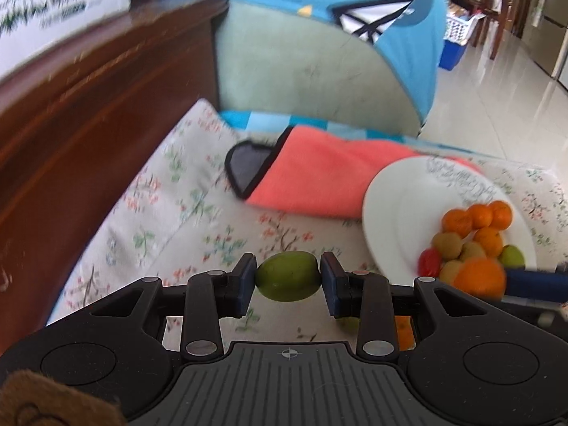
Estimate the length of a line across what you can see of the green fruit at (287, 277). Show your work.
Real size ≈ 2.5 cm
Edge pixels: (285, 251), (290, 301)
Size in pixels = √((290 − 285)² + (301 − 251)²) = 50 px
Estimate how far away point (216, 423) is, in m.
0.039
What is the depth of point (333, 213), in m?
0.289
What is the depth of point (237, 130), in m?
0.403
